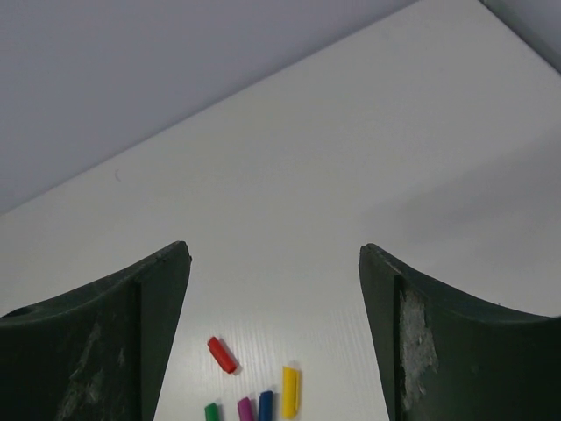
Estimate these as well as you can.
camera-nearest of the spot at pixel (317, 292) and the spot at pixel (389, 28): spot at pixel (317, 292)
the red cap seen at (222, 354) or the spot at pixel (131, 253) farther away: spot at pixel (131, 253)
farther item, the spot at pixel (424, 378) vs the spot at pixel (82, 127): spot at pixel (82, 127)
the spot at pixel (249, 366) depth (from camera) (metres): 0.340
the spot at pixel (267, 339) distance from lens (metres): 0.345
